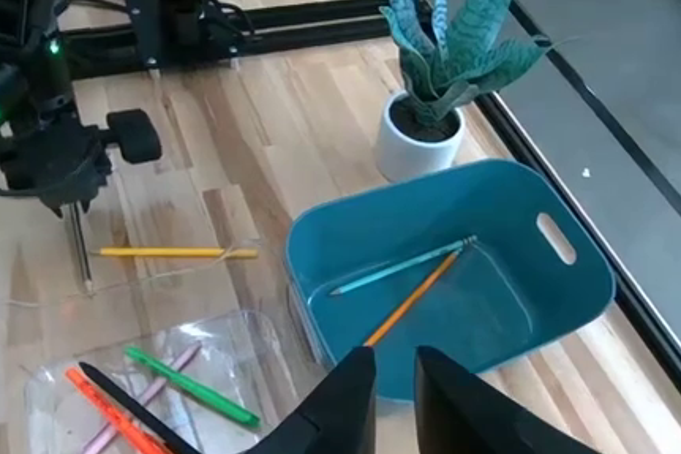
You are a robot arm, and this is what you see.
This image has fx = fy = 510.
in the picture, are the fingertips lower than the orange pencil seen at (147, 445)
no
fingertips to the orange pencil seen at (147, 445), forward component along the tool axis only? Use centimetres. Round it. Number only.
27
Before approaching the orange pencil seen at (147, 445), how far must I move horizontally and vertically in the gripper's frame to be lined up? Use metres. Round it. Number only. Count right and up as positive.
(-0.19, -0.23)
